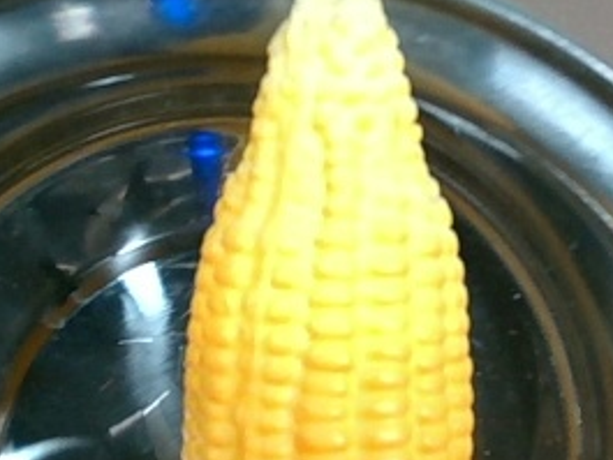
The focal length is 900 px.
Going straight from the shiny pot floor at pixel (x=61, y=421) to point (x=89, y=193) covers 7.0 cm.
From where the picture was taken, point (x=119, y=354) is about 24.7 cm away.
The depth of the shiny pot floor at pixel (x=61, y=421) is 24.6 cm.
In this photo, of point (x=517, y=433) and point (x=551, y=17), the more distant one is point (x=551, y=17).
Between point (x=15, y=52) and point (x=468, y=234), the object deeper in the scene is point (x=468, y=234).
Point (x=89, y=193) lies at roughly 21.3 cm from the camera.
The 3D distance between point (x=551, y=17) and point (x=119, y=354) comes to 17.1 cm.
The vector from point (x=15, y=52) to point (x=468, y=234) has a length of 10.6 cm.
